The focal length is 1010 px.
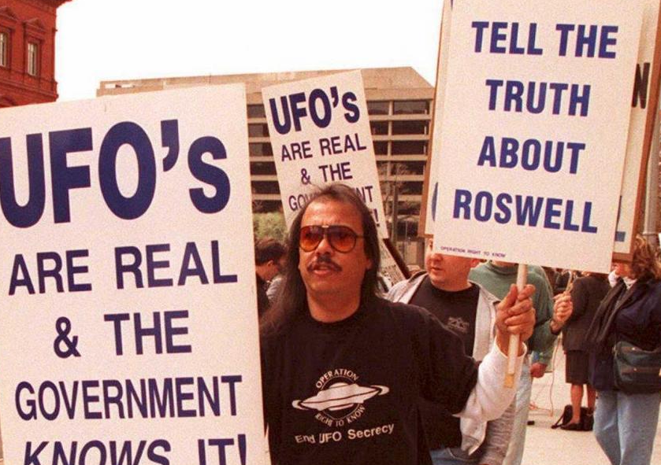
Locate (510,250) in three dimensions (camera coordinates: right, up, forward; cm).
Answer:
(57, -6, 319)

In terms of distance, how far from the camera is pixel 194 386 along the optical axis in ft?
9.14

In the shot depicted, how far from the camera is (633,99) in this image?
3211 mm

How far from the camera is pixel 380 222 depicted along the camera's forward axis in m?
6.16

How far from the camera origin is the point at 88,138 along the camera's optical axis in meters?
2.90

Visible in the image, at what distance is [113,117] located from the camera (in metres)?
2.88

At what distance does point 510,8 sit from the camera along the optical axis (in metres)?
3.29

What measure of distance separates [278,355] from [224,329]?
226 millimetres

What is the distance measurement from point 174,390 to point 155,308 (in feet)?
0.77

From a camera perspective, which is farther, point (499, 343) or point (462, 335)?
point (462, 335)

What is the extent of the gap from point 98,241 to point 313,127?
169 inches

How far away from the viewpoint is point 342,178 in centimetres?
680

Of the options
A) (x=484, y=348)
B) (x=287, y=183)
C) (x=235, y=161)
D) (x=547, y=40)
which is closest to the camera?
(x=235, y=161)

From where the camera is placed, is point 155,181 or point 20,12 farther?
point 20,12

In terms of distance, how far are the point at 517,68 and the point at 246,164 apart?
1035mm

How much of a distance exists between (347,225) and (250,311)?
0.43 meters

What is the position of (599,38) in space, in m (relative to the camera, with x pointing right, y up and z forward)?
(0.86, 0.62, 3.23)

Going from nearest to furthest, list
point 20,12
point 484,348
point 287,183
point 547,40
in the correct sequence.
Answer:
point 547,40
point 484,348
point 287,183
point 20,12

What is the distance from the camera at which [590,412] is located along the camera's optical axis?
1032 cm

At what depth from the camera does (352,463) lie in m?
2.78

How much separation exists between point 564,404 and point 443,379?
31.4 ft

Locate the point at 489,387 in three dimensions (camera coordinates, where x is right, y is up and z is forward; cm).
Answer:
(46, -45, 295)
